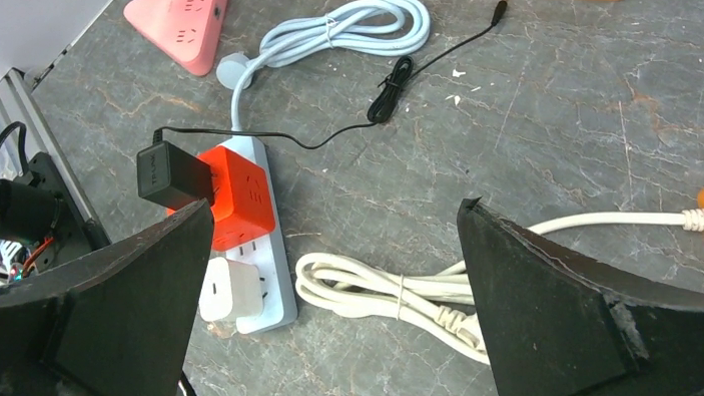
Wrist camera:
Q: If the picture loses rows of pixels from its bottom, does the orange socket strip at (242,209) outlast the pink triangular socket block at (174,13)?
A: no
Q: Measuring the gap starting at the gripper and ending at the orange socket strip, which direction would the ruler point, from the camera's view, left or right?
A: left
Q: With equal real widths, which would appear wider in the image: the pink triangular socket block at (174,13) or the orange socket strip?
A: the orange socket strip
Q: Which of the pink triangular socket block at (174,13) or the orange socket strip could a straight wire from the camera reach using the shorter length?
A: the orange socket strip
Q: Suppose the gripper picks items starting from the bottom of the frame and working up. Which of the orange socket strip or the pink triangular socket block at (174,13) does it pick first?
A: the orange socket strip
